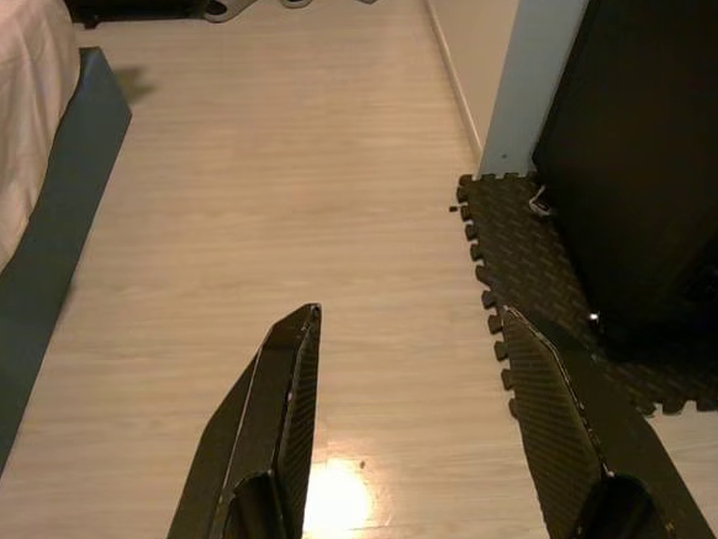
> Find the distance between pixel (62, 157) and the camera. Report lengths in meters. Tell me briefly.
Looks like 1.010 m.
> From where this photo was taken, how far away is pixel (276, 366) (meters)? Tell me briefly.
Maybe 0.088 m.
> Pixel (54, 169) is how far from pixel (62, 157) (meters)? Tell me briefly.
Around 0.039 m.
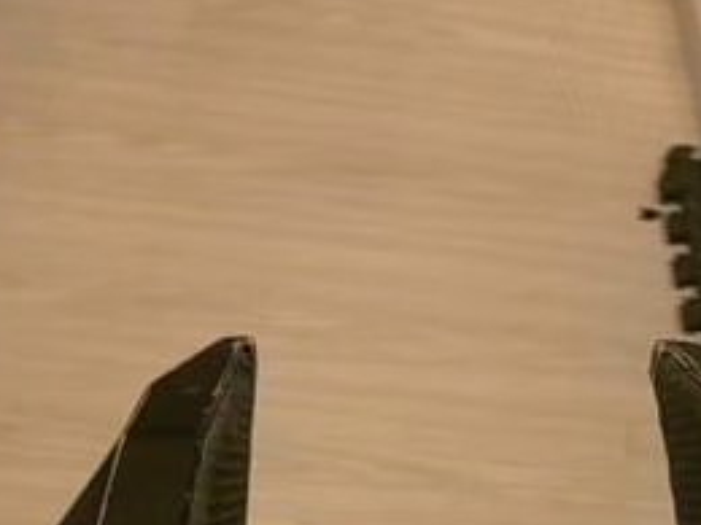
> Find the distance between pixel (133, 259) and the camera. Report lengths in meters. Tell me briefly.
Looks like 1.034 m.
> From where this photo was taken, how far away is pixel (63, 305) (meters)? Tell me briefly.
Maybe 0.995 m.
> Pixel (133, 259) is how far from pixel (678, 364) (meters)? Tell me briefly.
Around 0.957 m.
